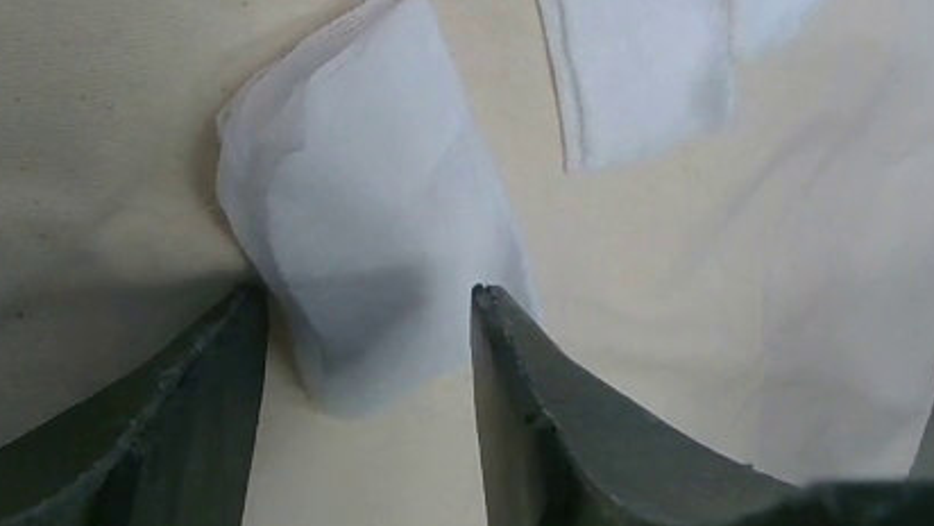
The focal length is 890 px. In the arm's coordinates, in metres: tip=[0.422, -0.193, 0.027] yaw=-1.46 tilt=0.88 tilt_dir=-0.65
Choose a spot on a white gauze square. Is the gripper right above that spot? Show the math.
White gauze square: at (359, 177)
Where the gripper would land: (341, 282)
Error right in the image ≈ 0.004 m
Error up in the image ≈ 0.018 m
Image right, in the arm's axes = (cos(yaw), sin(yaw)) = (cos(-1.46), sin(-1.46)) = (0.111, -0.994)
Image up, in the arm's axes = (-sin(yaw), cos(yaw)) = (0.994, 0.111)
Move = error right * image right + error up * image up = 0.004 * (0.111, -0.994) + 0.018 * (0.994, 0.111) = (0.018, -0.002) m
Target = tip + move = (0.422, -0.193) + (0.018, -0.002) = (0.440, -0.195) m
Distance to move = sqrt(0.018^2 + (-0.002)^2) = 0.018 m
Lined up (within 0.02 m)? 0.018 < 0.02, so yes
